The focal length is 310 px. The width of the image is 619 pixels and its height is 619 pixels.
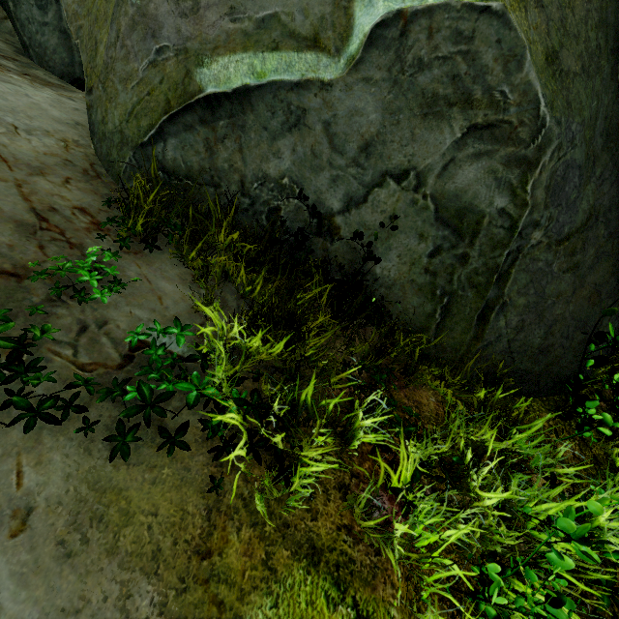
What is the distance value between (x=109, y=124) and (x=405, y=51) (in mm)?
2521

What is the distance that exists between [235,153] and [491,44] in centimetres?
202

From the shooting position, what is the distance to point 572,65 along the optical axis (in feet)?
7.56

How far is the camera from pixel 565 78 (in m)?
2.26

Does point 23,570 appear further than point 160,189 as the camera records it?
No

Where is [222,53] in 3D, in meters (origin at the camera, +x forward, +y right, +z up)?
(2.48, -0.69, 2.05)

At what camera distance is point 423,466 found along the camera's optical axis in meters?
1.90

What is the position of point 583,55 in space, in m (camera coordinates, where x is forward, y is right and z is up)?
(2.39, 2.11, 1.96)

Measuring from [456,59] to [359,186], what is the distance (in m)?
1.03

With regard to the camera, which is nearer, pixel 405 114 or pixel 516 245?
pixel 405 114

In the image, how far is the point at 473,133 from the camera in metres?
2.33

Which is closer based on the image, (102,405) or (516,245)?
(102,405)

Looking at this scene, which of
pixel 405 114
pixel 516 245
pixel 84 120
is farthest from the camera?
pixel 84 120

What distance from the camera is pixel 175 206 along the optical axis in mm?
2660

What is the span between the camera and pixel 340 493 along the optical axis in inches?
70.1

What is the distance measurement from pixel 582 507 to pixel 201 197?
3757mm

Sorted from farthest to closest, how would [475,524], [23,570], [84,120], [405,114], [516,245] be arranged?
[84,120] → [516,245] → [405,114] → [475,524] → [23,570]

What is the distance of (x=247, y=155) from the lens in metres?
2.78

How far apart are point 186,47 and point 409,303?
283 centimetres

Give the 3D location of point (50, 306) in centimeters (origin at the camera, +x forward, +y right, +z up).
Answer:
(180, -150, 2)

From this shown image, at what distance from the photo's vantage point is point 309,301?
2461 millimetres

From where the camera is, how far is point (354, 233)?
8.61ft

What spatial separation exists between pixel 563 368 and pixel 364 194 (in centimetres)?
246
